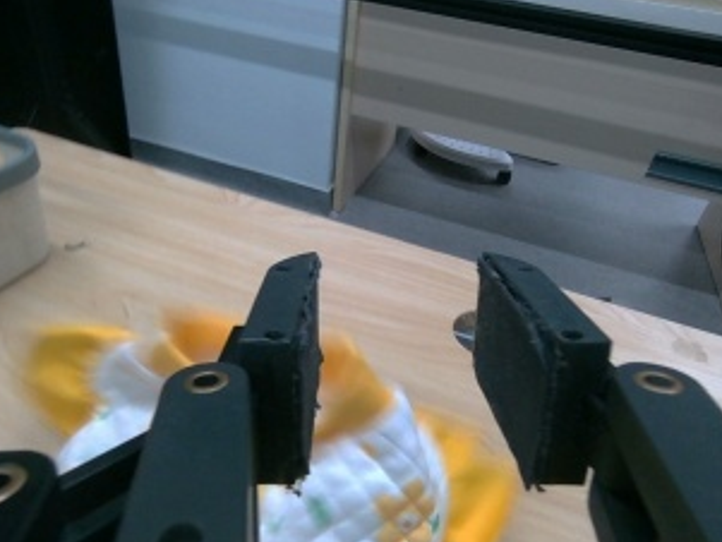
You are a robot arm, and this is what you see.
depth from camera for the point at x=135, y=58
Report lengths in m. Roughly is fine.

1.50 metres.

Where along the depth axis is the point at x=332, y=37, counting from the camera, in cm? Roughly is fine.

Close to 128 centimetres.

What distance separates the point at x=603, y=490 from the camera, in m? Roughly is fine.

Maybe 0.07 metres.

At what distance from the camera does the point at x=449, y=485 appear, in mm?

Estimated at 277 millimetres.

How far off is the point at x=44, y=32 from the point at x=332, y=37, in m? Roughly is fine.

~0.64 metres

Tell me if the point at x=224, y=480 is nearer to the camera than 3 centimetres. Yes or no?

No

